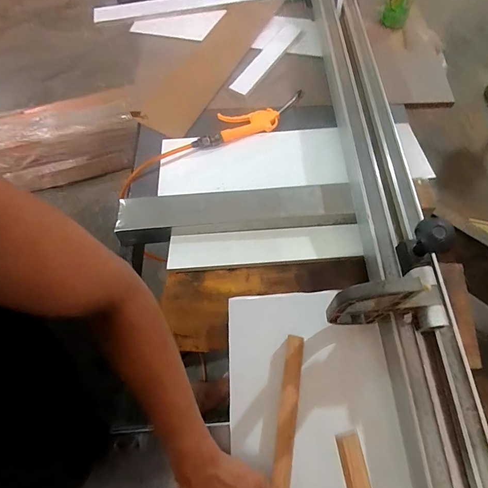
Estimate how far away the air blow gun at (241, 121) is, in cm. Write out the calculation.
Edge pixels: (192, 148), (302, 91)
True size ≈ 27.4 cm
Size in pixels = √((302 − 192)² + (148 − 91)²) = 124 px
Focal length ≈ 320 px
Depth = focal length × true size / size in pixels = 320 × 27.4 / 124 = 70.7 cm
